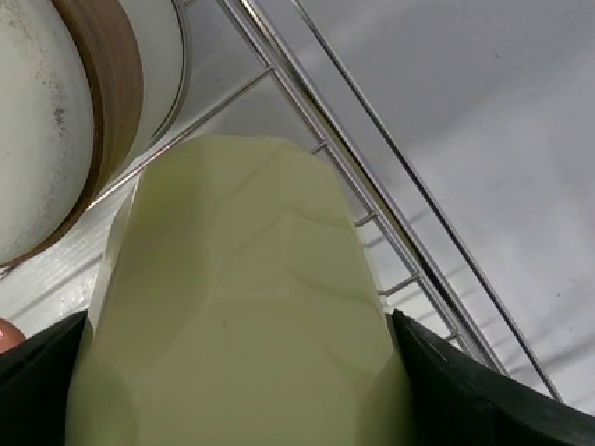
(1) Quick sanity check: the brown cup located at 103,68 more than 4.9 centimetres out from the camera? Return a boolean.
Solution: true
(2) How far off is the spot at 592,226 from whoever took this picture? Roughly is fine. Reply in plain English.
Solution: It's about 22 centimetres away.
(3) Work out how far the spot at 520,85 is from the camera's viewpoint. Roughly is fine. Reply in plain English.
Solution: Estimated at 20 centimetres.
(4) Depth of the spot at 245,66 from the viewer? Roughly is fine. Reply in plain English.
Solution: About 20 centimetres.
(5) I want to know how far the spot at 399,370 is from the camera. Roughly is fine. Reply in plain English.
Solution: The camera is 11 centimetres from the spot at 399,370.
(6) Work out whether the spot at 56,137 or the spot at 495,200 is the more distant one. Reply in plain English.
Solution: The spot at 495,200, it's more distant.
